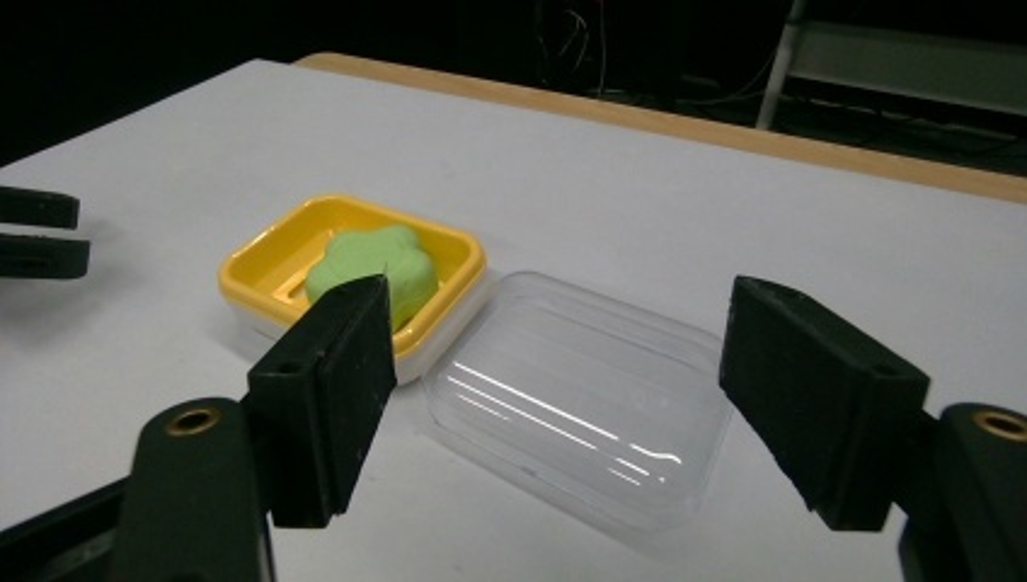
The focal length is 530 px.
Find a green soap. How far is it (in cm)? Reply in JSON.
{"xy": [364, 253], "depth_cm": 26.6}
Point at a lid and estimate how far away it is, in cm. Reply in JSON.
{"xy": [575, 394], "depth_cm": 25.1}
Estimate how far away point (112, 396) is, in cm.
26.9
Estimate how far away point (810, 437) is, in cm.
7.4
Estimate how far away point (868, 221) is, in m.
0.332
